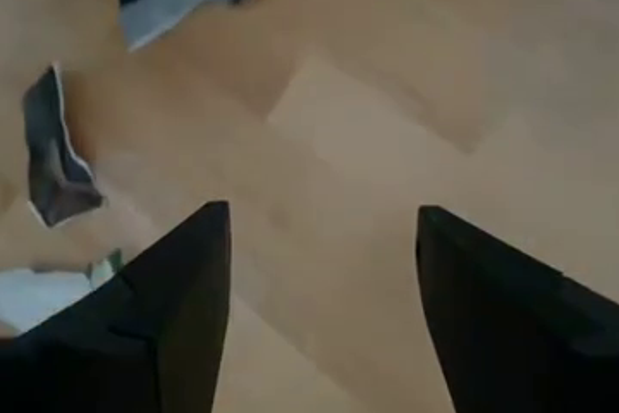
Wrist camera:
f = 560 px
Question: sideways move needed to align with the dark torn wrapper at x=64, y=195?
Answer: left by 0.137 m

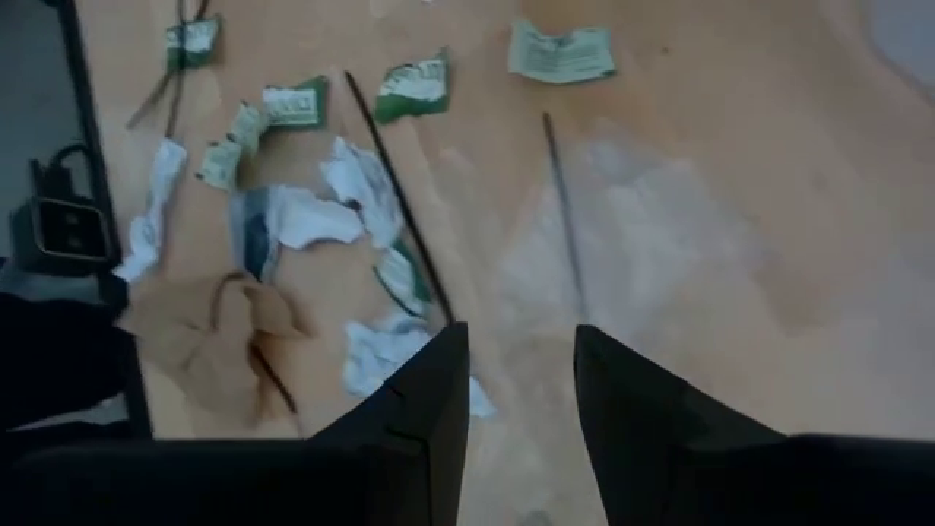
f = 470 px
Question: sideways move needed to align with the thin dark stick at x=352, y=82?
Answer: left by 0.088 m

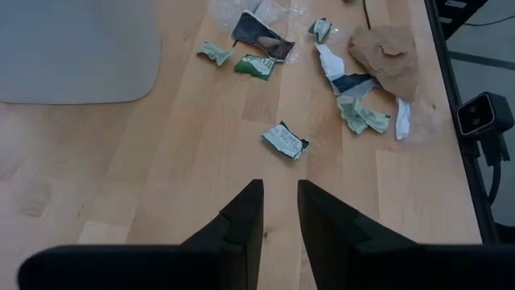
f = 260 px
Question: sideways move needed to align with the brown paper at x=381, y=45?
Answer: right by 0.178 m

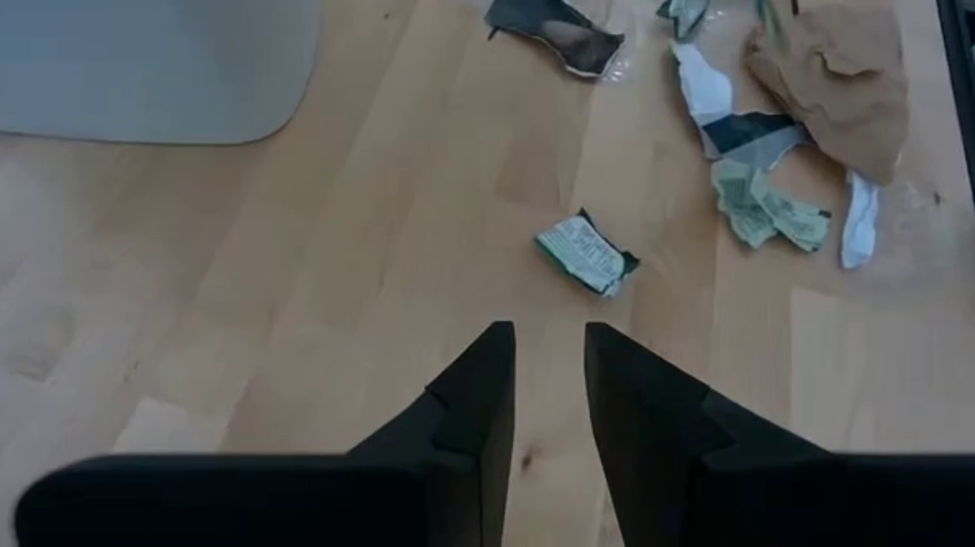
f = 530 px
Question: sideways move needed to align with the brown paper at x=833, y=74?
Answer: right by 0.209 m

